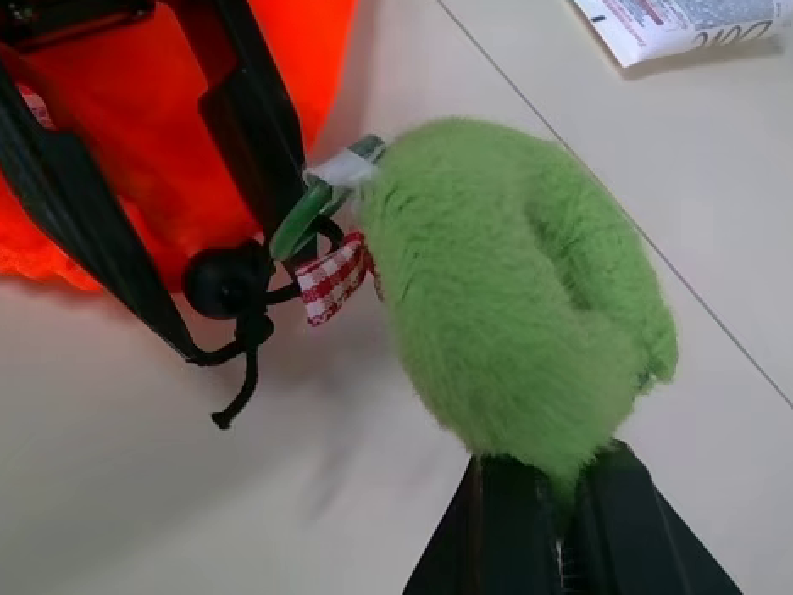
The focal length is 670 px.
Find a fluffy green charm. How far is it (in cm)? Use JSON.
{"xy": [531, 317], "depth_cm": 7.9}
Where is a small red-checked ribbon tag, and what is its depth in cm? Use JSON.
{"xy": [331, 278], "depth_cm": 13.7}
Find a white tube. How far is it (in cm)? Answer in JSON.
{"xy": [646, 19], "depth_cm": 34.5}
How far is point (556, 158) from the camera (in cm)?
9.8
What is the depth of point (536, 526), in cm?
6.9
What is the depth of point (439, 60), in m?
0.290
